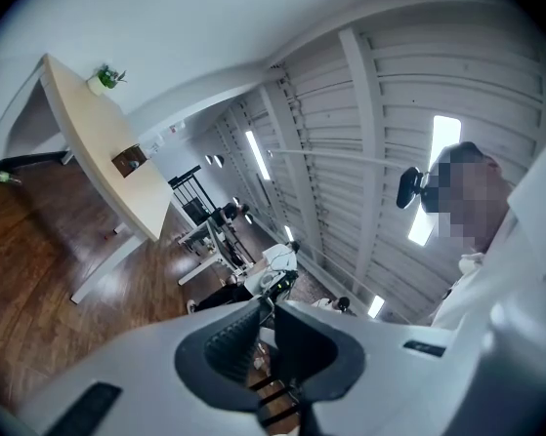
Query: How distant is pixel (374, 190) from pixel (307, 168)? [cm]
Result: 150.9cm.
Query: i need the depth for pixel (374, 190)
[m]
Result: 1.587m.
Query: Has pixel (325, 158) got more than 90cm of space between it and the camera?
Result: Yes.
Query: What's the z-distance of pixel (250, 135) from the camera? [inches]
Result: 105.5in.
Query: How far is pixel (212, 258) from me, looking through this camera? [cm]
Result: 168.4cm.
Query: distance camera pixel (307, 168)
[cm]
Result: 283.3cm.
